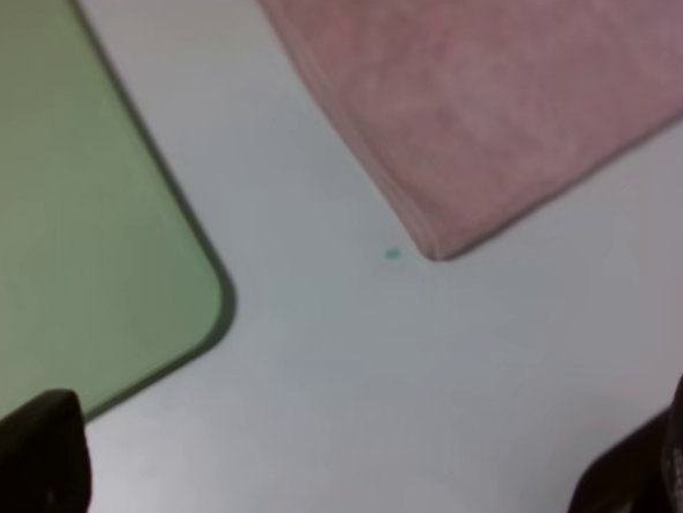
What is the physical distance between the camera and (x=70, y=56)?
19.12 inches

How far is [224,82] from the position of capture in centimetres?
47.6

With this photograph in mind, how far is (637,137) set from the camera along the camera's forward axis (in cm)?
43.9

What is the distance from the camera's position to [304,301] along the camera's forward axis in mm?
425

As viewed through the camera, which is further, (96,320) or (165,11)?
(165,11)

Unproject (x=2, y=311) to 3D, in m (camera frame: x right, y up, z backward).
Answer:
(-0.205, -0.033, -0.430)

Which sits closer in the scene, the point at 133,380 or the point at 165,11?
the point at 133,380

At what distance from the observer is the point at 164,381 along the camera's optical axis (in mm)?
415

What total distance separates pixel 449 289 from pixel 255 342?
0.393ft

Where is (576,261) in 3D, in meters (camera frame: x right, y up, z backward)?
(0.140, -0.003, -0.422)

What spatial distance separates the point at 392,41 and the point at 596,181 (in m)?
0.161

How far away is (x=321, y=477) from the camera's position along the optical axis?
1.288 feet

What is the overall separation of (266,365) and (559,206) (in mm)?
202

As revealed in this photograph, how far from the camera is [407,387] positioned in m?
0.405

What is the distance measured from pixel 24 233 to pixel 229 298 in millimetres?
137

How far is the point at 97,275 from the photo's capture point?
434mm

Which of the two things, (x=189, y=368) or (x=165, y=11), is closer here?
(x=189, y=368)

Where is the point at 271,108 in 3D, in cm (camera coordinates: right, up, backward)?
(-4.6, 9.8, -46.8)

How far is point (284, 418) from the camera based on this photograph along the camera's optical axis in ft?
1.324

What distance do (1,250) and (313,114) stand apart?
0.214m

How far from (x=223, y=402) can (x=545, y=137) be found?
253 millimetres
